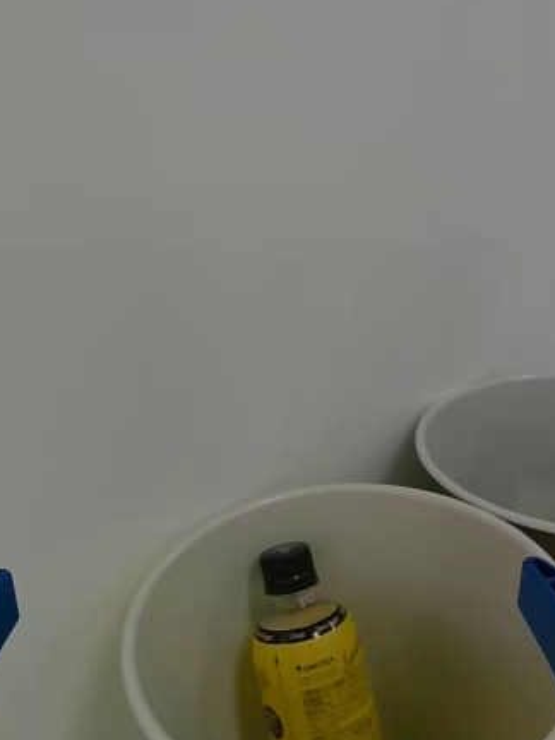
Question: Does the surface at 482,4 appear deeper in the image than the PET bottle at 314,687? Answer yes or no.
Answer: yes

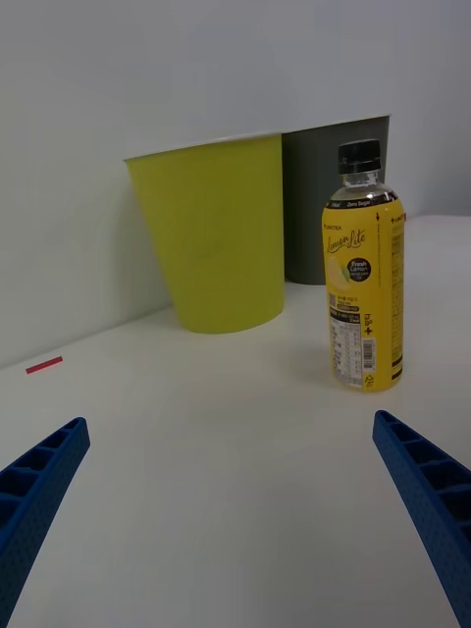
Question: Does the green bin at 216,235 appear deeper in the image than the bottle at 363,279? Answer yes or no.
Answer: yes

